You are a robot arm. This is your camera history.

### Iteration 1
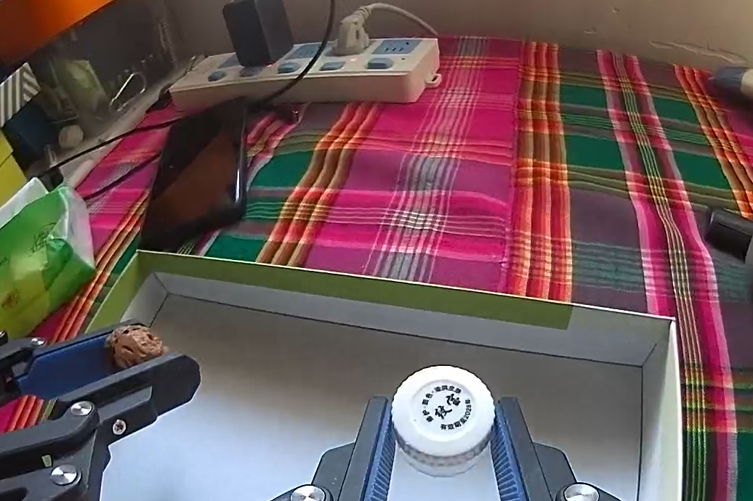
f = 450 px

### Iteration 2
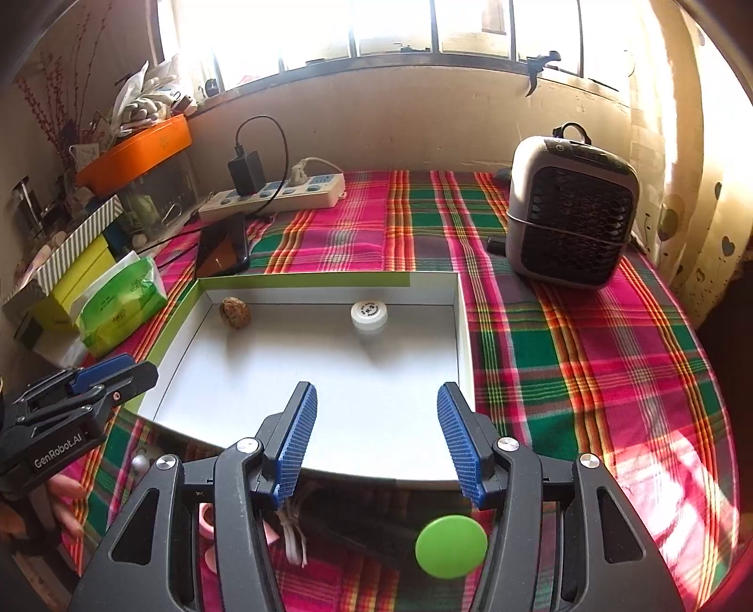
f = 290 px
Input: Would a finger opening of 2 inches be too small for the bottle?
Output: no
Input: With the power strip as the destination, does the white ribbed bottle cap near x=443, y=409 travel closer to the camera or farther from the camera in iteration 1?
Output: farther
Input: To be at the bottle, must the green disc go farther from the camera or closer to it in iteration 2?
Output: farther
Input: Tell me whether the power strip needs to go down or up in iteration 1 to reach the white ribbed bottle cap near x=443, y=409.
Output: down
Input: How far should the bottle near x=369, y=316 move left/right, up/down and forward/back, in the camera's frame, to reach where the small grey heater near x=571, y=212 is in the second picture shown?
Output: 6.2 inches right; 3.2 inches up; 1.1 inches back
